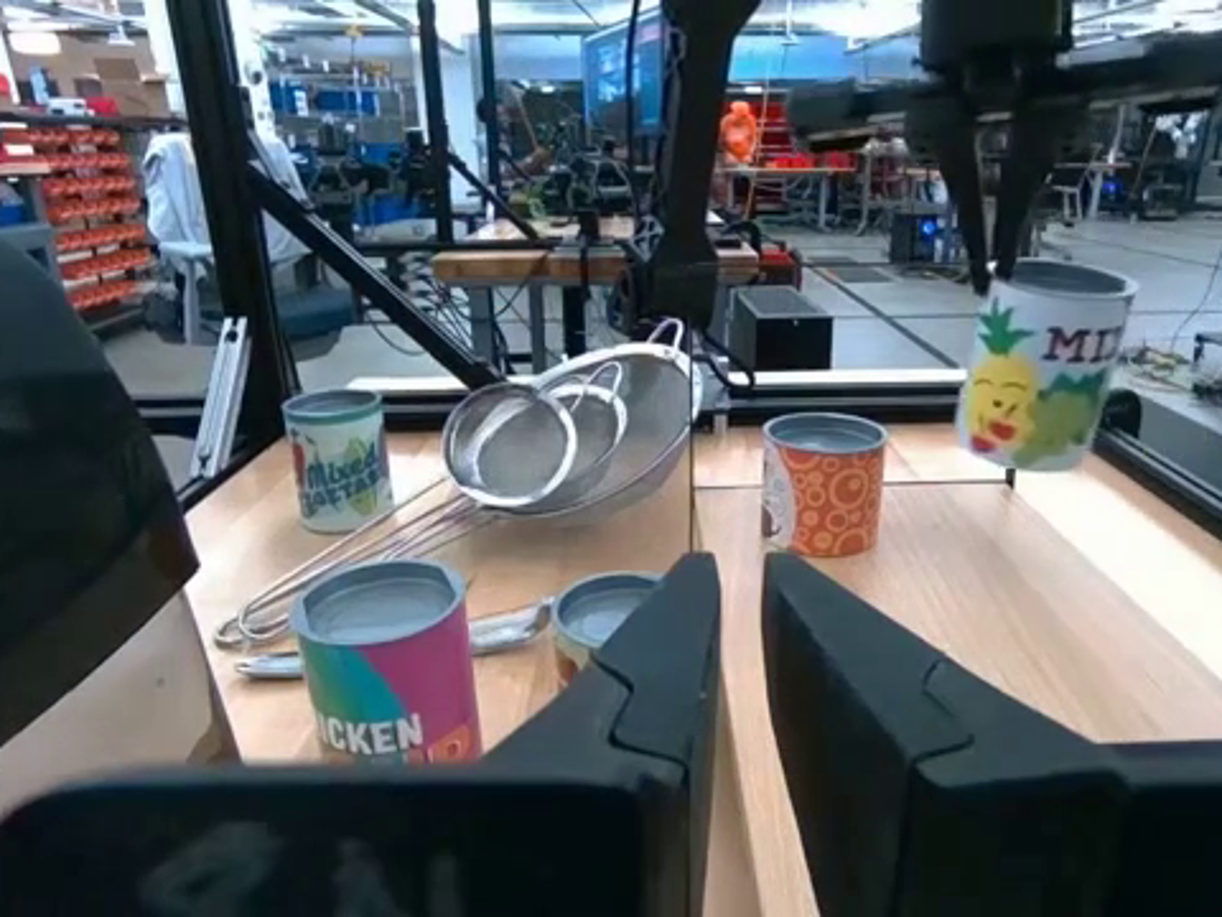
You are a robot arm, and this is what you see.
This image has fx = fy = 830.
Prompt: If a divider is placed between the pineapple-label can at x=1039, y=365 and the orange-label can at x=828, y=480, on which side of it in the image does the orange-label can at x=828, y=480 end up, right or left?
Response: Left.

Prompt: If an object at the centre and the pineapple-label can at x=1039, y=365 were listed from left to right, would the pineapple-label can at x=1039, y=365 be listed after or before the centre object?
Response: After.

